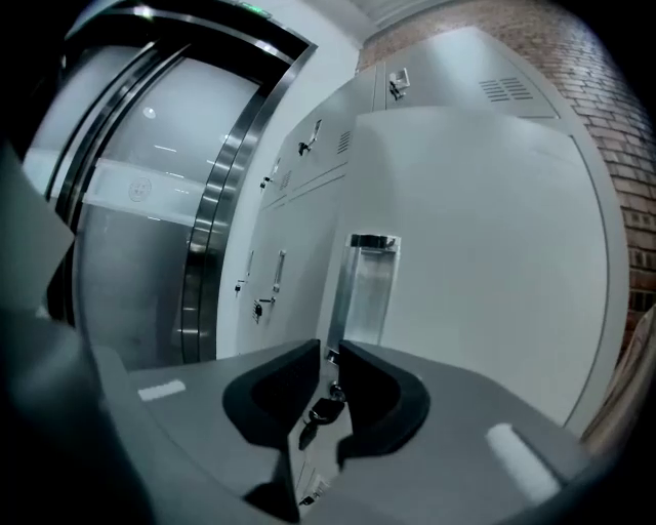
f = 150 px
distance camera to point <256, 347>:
42.7 centimeters.
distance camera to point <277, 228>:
45.1 centimeters.
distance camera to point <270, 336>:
36.7 centimeters.
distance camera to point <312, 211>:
31.8 centimeters.
